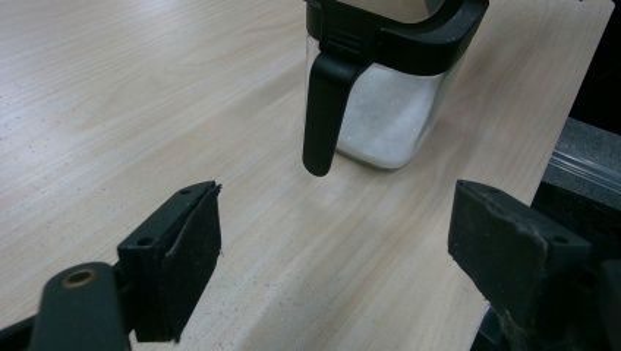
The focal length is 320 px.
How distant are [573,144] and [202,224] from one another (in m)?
1.425

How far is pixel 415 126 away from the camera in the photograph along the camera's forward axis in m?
0.166

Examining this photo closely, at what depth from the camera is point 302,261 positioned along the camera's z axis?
0.503ft

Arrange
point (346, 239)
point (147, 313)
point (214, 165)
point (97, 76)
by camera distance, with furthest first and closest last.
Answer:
1. point (97, 76)
2. point (214, 165)
3. point (346, 239)
4. point (147, 313)

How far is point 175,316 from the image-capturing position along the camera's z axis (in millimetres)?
69

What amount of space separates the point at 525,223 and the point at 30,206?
215 millimetres

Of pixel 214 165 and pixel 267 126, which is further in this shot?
pixel 267 126

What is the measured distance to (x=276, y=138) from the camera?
0.206m

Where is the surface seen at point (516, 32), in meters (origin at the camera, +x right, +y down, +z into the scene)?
(0.210, -0.146, 0.322)

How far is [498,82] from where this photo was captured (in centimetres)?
26.1

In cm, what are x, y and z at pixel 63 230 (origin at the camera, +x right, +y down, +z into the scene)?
(-12.3, 2.7, 15.6)

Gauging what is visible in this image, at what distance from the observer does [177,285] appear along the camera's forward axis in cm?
7.1

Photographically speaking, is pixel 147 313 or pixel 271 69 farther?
pixel 271 69

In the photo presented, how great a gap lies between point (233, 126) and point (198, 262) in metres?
0.142

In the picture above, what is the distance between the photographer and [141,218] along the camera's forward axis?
16.2cm

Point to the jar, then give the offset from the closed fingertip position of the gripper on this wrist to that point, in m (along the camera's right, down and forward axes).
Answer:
[388, 94], offset (0.028, -0.047, 0.041)

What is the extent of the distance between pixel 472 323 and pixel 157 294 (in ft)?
0.435

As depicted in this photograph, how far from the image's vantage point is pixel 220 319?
0.441 ft
